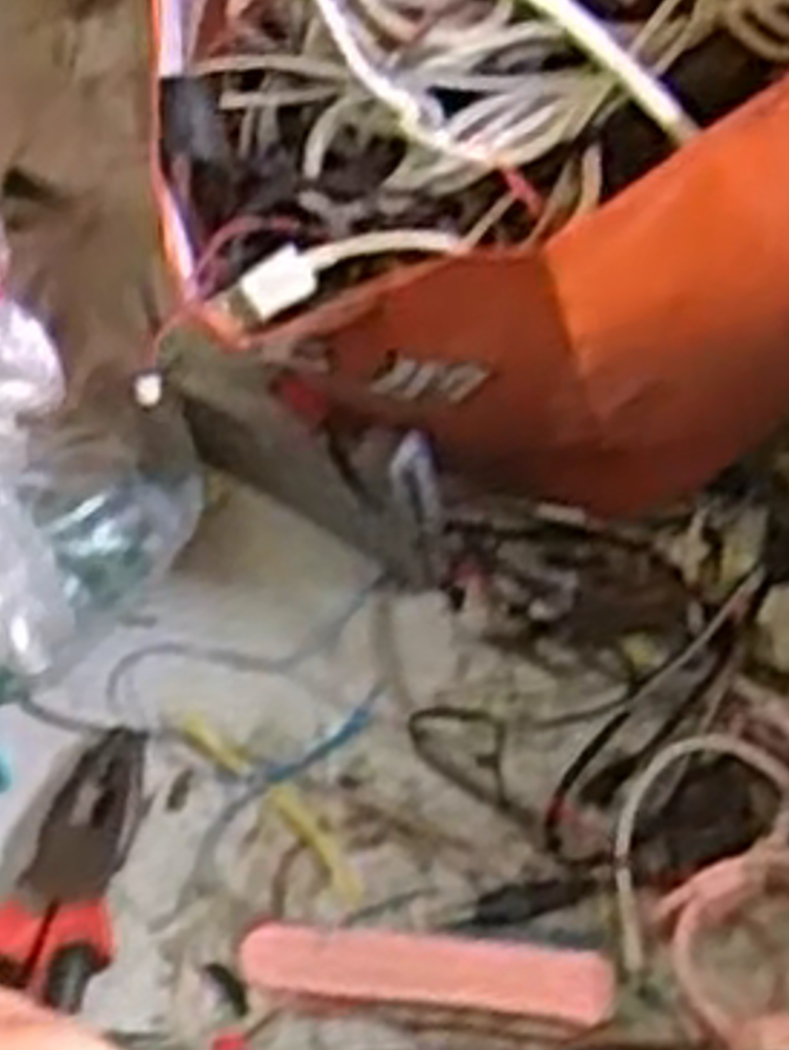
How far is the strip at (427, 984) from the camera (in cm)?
68.6
